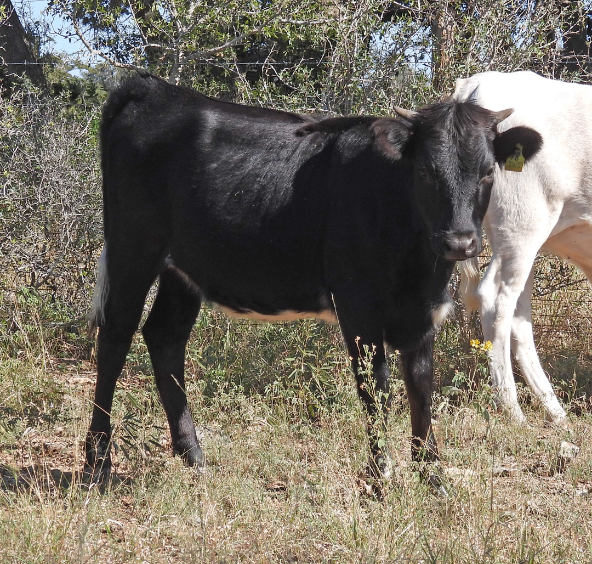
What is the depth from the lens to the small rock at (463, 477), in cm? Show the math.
Opposite edges: (443, 471), (478, 475)
Actual size across the view ≈ 16.1 cm
Size in the image = √((478 − 443)² + (475 − 471)²) = 35 px
Focal length ≈ 1430 px
Distance = focal length × actual size / size in the image = 1430 × 16.1 / 35 = 657.8 cm
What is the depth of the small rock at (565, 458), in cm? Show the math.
Opposite edges: (574, 444), (556, 470)
Actual size across the view ≈ 17.7 cm
Size in the image = √((574 − 556)² + (470 − 444)²) = 32 px
Distance = focal length × actual size / size in the image = 1430 × 17.7 / 32 = 791.0 cm
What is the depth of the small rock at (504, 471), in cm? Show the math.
Opposite edges: (492, 471), (516, 471)
Actual size across the view ≈ 12.9 cm
Size in the image = 516 − 492 = 24 px
Distance = focal length × actual size / size in the image = 1430 × 12.9 / 24 = 768.6 cm
